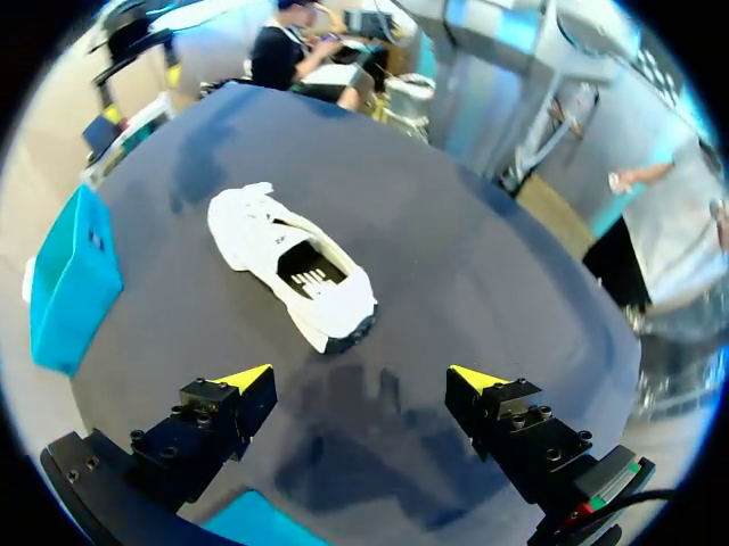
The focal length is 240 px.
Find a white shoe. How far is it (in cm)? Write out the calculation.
Location: (264, 239)
Edges: (269, 287), (323, 231)
Span in pixels = sqrt((323 - 269)^2 + (287 - 231)^2) = 78 px
Physical span: about 7.5 cm
Depth = focal length * physical span / span in pixels = 240 * 7.5 / 78 = 23.1 cm
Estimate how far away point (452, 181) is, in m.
0.401
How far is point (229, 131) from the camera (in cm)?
46.2
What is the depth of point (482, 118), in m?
0.532
